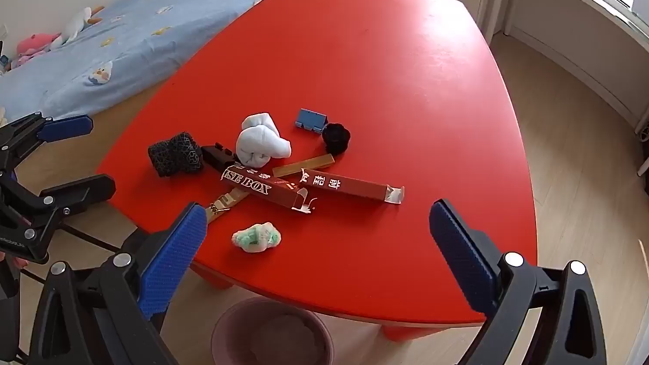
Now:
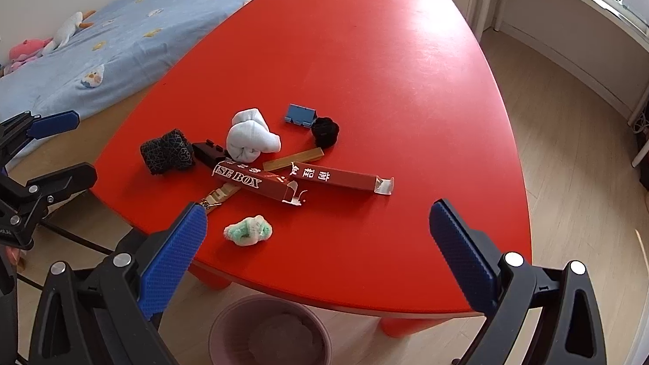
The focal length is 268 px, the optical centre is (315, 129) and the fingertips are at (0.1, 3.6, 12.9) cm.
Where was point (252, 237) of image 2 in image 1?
[261, 244]
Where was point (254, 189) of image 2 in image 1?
[263, 196]
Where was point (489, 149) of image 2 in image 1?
[499, 157]
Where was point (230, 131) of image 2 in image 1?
[240, 135]
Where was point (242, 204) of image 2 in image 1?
[251, 210]
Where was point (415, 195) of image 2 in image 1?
[425, 204]
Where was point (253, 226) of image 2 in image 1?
[262, 234]
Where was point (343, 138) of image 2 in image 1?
[354, 145]
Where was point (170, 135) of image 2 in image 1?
[178, 138]
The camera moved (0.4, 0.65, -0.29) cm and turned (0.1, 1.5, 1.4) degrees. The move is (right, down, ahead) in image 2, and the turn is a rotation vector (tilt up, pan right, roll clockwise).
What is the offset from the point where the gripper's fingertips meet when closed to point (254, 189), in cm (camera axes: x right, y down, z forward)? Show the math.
In image 1: (263, 196)
Lens distortion: small
With the camera's turn undone = (263, 196) rotated by (-0.1, -1.5, -1.4) degrees = (257, 198)
Disparity in y = 198 − 189 = 9 px, too small to triangulate
Estimated depth ≈ 22.8 cm
Right of the camera ≈ -5.4 cm
Down from the camera ≈ 5.4 cm
Offset = (right, down, depth) − fingertips = (-5.4, 5.4, 22.8) − (0.1, 3.6, 12.9) = (-5.5, 1.8, 9.9) cm
Would closing now pinch that exact spot? no
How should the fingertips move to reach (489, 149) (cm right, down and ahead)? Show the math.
In image 1: (499, 157)
Lens distortion: too large to triangulate
Estimated depth ≈ 25.1 cm
Right of the camera ≈ 19.3 cm
Down from the camera ≈ 2.3 cm
Offset = (right, down, depth) − fingertips = (19.3, 2.3, 25.1) − (0.1, 3.6, 12.9) = (19.2, -1.3, 12.2) cm
Would closing now pinch that exact spot? no
